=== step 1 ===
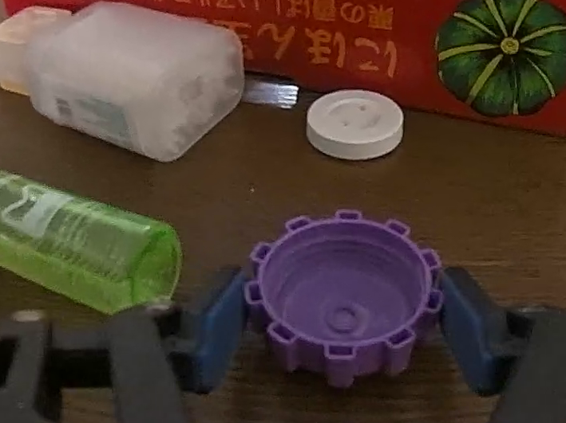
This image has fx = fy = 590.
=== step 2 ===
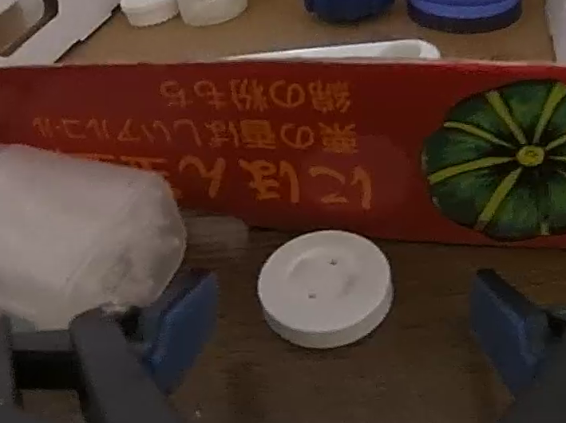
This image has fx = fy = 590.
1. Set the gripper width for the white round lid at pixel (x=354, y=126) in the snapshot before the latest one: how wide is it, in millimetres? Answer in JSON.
{"answer_mm": 40}
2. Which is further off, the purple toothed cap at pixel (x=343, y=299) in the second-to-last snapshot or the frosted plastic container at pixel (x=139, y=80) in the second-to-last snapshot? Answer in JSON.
{"answer": "frosted plastic container"}
